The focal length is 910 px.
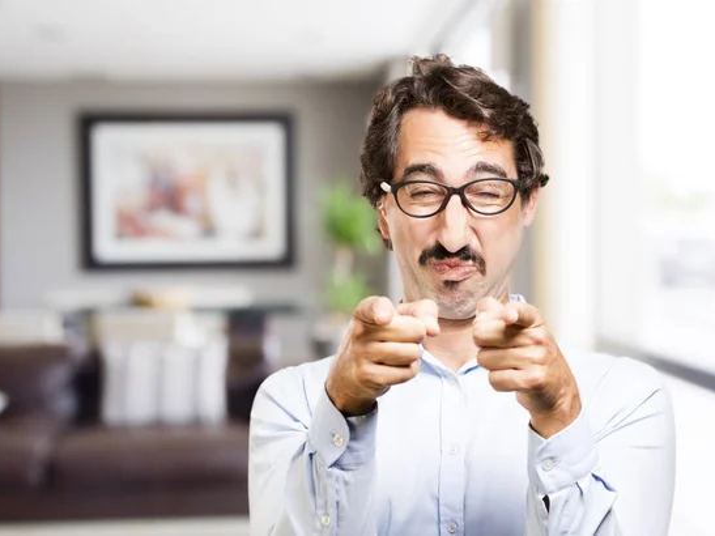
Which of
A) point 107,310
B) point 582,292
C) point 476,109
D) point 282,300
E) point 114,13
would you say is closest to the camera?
point 476,109

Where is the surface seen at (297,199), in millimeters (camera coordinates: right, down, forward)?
(-586, -669, 8876)

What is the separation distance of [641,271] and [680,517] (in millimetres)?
1249

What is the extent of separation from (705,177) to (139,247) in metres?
6.80

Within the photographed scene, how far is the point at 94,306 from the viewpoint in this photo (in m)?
8.48

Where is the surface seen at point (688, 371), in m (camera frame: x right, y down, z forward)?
(0.97, 0.31, 2.69)

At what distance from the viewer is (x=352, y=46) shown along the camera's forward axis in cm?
738

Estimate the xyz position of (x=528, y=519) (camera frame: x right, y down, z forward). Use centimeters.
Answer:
(18, 26, 96)

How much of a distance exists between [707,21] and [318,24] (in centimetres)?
423

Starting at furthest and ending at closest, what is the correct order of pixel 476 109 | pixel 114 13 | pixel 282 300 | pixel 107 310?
pixel 282 300 → pixel 107 310 → pixel 114 13 → pixel 476 109

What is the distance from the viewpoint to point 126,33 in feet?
22.1

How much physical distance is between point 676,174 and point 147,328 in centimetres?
350

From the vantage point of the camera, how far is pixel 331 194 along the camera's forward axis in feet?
27.3

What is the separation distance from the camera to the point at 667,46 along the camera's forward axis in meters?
3.07

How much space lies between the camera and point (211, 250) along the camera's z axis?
8.77 m

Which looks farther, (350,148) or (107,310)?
(350,148)

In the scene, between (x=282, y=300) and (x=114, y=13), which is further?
(x=282, y=300)

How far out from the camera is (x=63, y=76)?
8448 mm

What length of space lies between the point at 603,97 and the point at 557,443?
280 centimetres

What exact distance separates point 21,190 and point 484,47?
481 cm

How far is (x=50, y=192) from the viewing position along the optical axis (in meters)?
8.70

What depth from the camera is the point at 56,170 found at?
871 cm

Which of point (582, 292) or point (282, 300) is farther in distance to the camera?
point (282, 300)
